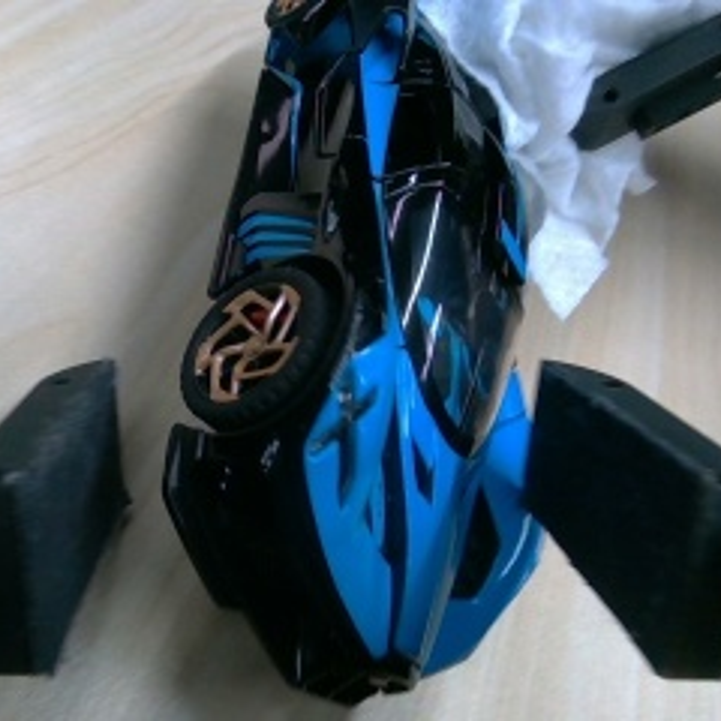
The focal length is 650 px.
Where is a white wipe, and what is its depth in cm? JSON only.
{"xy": [536, 46], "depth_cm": 13.2}
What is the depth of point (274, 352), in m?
0.071
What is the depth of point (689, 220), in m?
0.239
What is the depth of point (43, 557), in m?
0.066
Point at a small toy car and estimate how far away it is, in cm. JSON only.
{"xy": [362, 533], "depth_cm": 6.8}
